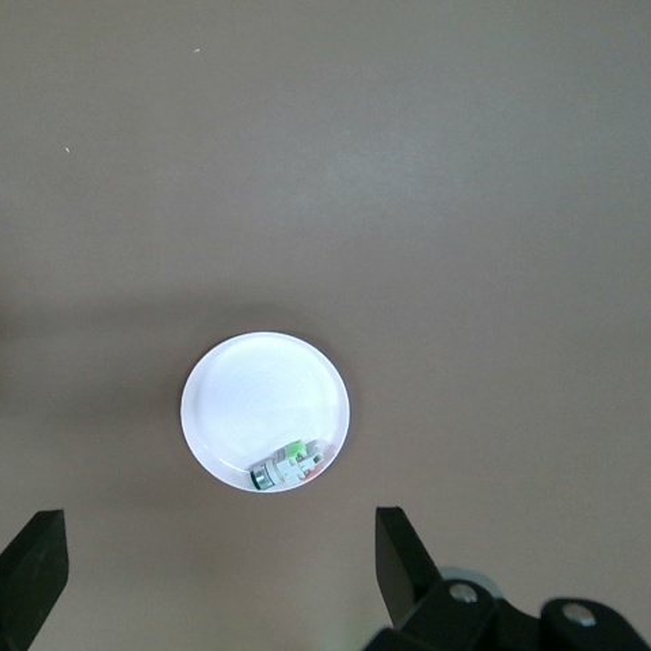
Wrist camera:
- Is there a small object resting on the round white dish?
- Yes, a small object is lying on it.
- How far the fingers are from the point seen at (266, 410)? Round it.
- 43 cm
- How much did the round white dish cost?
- Can't tell from the photo.
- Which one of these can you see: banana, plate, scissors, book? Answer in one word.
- Plate
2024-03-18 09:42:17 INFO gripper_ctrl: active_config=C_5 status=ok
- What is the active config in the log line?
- C_5
